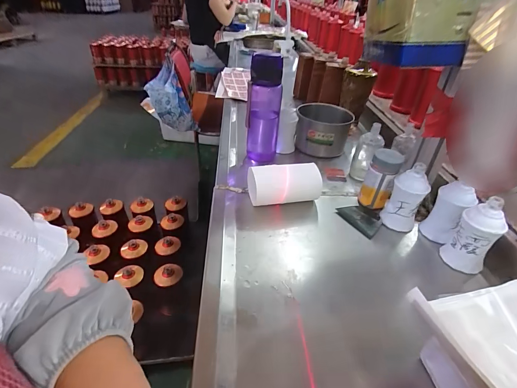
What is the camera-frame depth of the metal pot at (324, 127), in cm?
74.6
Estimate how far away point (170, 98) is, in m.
1.256
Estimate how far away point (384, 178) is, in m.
0.531
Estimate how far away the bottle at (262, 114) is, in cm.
65.8
